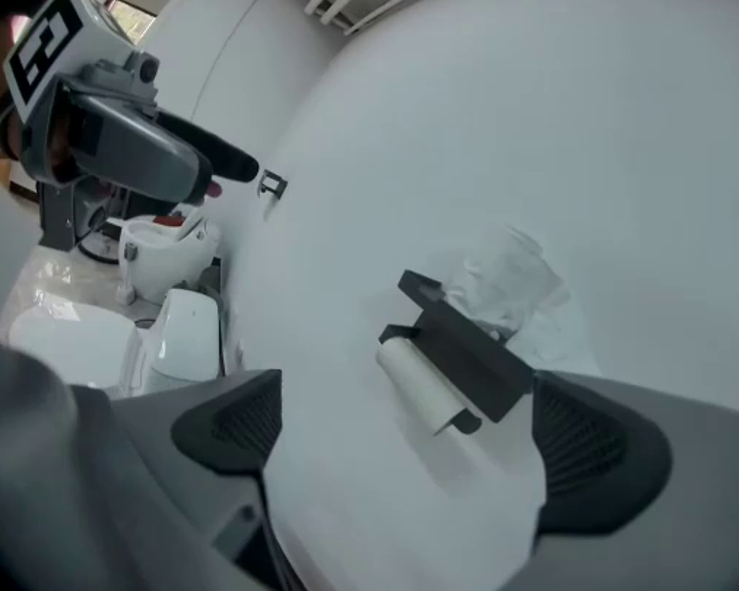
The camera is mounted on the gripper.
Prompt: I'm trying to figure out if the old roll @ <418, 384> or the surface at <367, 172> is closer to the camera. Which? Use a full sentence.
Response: Between the old roll @ <418, 384> and the surface at <367, 172>, the one more in the foreground is the old roll @ <418, 384>.

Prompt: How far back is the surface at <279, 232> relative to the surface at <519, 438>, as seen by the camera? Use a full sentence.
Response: Relative to the camera, the surface at <279, 232> is deeper than the surface at <519, 438> by 62.9 centimeters.

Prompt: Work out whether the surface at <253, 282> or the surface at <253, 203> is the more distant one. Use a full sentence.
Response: Between the surface at <253, 203> and the surface at <253, 282>, the one that lies farther from the camera is the surface at <253, 203>.

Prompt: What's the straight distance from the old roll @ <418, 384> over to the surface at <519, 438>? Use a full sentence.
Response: The old roll @ <418, 384> and the surface at <519, 438> are 13.7 centimeters apart.

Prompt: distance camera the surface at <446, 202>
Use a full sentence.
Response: The surface at <446, 202> is at a depth of 30.7 centimeters.

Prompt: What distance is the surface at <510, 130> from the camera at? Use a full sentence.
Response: The depth of the surface at <510, 130> is 23.4 centimeters.

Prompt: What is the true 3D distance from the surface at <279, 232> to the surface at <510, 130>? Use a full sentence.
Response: In the real scene, the surface at <279, 232> and the surface at <510, 130> are separated by 81.5 centimeters, point to point.

